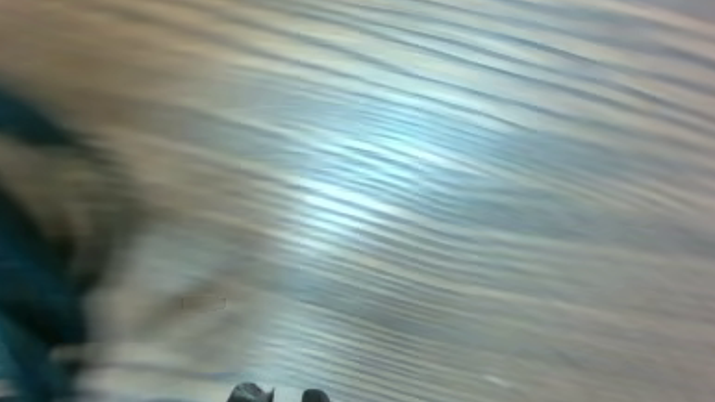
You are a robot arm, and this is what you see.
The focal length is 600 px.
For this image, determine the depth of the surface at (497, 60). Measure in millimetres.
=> Approximately 223 millimetres.
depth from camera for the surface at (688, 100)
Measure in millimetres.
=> Approximately 220 millimetres.
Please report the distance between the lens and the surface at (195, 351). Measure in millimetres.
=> Approximately 222 millimetres.
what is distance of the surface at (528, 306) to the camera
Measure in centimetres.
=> Approximately 21.9 centimetres.
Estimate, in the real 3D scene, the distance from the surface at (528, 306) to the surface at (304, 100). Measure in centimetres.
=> Approximately 11.0 centimetres.
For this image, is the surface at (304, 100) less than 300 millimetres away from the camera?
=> Yes.
